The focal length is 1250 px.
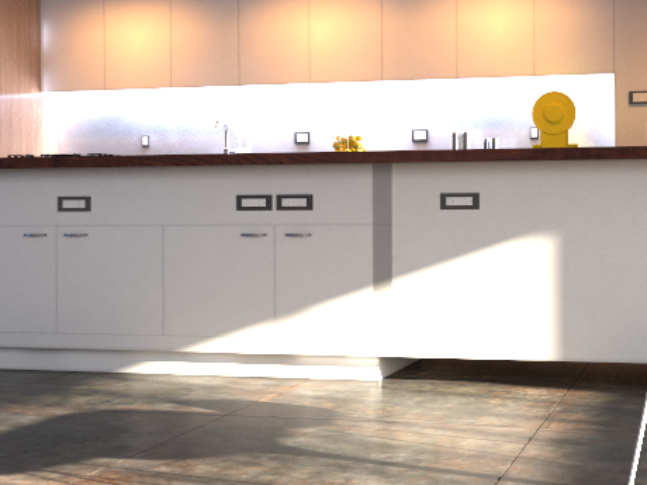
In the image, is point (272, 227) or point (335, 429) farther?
point (272, 227)

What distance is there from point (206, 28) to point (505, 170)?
3737 mm

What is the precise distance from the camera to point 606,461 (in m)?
3.53

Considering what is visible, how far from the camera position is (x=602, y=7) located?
294 inches

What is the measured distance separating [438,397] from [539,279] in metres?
0.65

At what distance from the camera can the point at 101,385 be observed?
17.1 ft

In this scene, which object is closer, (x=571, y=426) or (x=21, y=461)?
(x=21, y=461)

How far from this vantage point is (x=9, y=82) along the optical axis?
8260 millimetres

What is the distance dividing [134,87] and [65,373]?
3.24 m

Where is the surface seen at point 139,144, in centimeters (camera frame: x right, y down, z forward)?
(-127, -68, 868)

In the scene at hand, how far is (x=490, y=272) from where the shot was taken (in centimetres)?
505

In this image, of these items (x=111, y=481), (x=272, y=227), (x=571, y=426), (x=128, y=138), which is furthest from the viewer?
(x=128, y=138)

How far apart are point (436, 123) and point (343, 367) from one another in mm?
3102

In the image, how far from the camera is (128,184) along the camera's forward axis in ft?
18.1

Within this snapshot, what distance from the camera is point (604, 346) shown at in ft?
16.2

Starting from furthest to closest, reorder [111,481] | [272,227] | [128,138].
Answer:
[128,138], [272,227], [111,481]

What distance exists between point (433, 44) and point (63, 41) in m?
2.58

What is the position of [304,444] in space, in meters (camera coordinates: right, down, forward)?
(-0.06, 0.62, 3.85)

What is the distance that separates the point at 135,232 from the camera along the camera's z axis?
18.1 feet

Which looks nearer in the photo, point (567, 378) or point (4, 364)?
point (567, 378)

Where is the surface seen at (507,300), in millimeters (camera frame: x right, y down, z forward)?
(746, 234, 5034)

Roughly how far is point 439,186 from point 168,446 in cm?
179

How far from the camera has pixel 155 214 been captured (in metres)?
5.49
